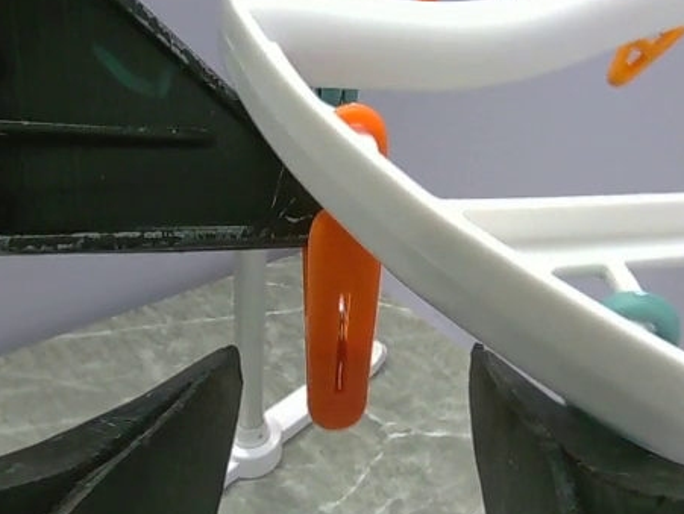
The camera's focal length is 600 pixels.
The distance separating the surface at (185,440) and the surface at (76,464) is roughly 0.031 metres.
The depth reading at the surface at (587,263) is 0.102 metres.
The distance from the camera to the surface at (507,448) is 0.101 metres.
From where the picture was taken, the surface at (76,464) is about 0.077 metres away.
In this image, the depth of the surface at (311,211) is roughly 0.134 metres.
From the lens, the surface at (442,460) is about 0.558 metres away.
